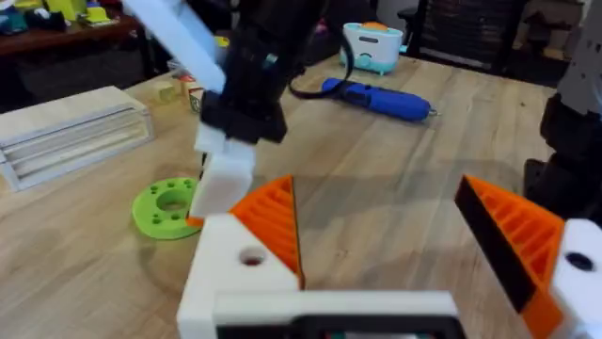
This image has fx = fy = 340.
Say the depth of the spot at pixel column 402, row 148. I need it in meters. Digits only.
Answer: 0.543
Which is closest to the camera between the spot at pixel column 140, row 121 and the spot at pixel column 380, row 232?
Answer: spot at pixel column 380, row 232
Out of the spot at pixel column 529, row 114 and the spot at pixel column 398, row 172, which one is the farther away?
Answer: spot at pixel column 529, row 114
Checking: how far is the spot at pixel column 330, row 121 from my camera right now, in meters? Digits only.
Answer: 0.603
Tell me the distance from the camera to the spot at pixel column 353, row 88. I need it in meters. Digits only.
Answer: 0.639
